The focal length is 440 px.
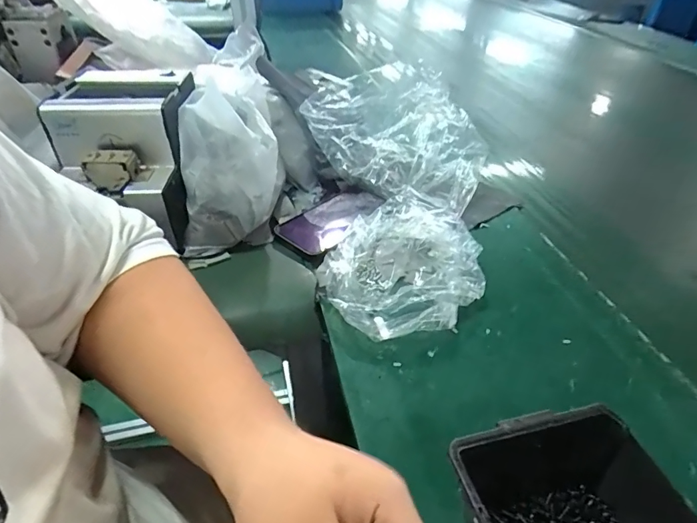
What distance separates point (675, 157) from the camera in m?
1.10

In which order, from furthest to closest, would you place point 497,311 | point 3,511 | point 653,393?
point 497,311
point 653,393
point 3,511

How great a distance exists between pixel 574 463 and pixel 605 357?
0.13m

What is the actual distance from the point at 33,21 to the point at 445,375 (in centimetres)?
67.1

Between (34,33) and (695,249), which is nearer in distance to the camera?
(34,33)

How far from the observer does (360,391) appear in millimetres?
370

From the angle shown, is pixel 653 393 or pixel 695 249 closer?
pixel 653 393

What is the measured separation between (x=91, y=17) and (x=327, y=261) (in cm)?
50.0

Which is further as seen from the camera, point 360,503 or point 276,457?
point 276,457

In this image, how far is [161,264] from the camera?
0.34 metres

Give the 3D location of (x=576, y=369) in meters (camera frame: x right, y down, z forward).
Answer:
(0.201, 0.096, 0.390)

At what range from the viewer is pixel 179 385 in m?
0.27

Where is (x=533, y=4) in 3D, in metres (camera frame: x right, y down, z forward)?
(0.836, -1.165, 2.007)

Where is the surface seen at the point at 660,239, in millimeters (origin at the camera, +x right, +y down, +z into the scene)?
(890, -64, 1264)

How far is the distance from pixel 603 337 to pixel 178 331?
37.1cm

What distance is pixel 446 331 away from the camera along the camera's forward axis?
1.357 ft

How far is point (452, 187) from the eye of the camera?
60.1 centimetres

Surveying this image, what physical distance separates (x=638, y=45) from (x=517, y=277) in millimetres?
1506

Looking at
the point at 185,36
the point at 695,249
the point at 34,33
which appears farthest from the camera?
the point at 695,249

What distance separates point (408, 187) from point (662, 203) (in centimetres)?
97.0

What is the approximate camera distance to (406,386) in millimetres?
374

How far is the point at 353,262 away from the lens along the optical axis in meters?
0.46

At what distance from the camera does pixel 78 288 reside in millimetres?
295
